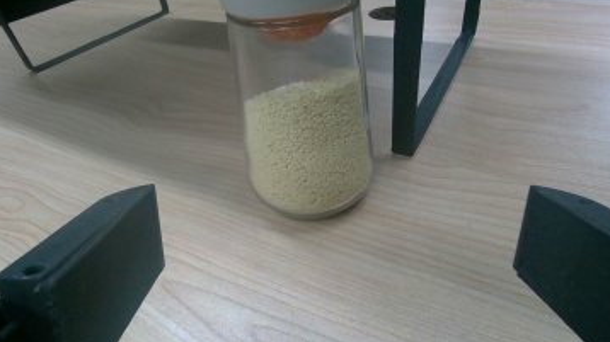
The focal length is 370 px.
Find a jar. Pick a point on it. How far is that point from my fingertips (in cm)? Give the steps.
Where the fingertips would meet: at (333, 200), depth: about 11.2 cm
Jar: at (295, 50), depth: about 13.5 cm
Forward = object depth - fingertip depth = 13.5 - 11.2 = 2.3 cm
Right of the fingertips: about -1.2 cm
Down from the fingertips: about -5.3 cm
Distance = sqrt(forward^2 + right^2 + down^2) = sqrt(2.3^2 + (-1.2)^2 + (-5.3)^2) = 5.9 cm
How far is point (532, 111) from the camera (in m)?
0.243
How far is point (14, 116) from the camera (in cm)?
30.6
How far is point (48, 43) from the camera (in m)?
0.446
